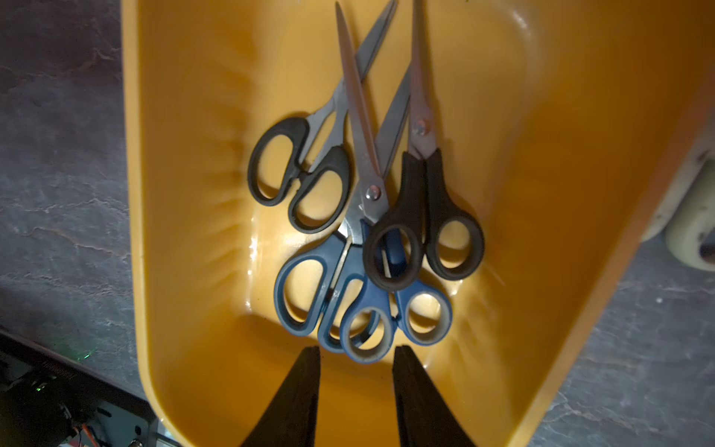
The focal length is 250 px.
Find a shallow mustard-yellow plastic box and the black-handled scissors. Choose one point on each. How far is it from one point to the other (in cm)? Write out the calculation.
Shallow mustard-yellow plastic box: pixel (574, 89), depth ≈ 9.4 cm
Black-handled scissors: pixel (301, 129), depth ≈ 13.6 cm
Gap in the image plane ≈ 11.2 cm
Depth gap = 13.6 - 9.4 = 4.2 cm
Distance = √(gap in the image plane² + depth gap²) = √(11.2² + 4.2²) = 12.0 cm
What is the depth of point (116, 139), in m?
0.167
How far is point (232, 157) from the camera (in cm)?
13.5
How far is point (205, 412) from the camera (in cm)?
13.3
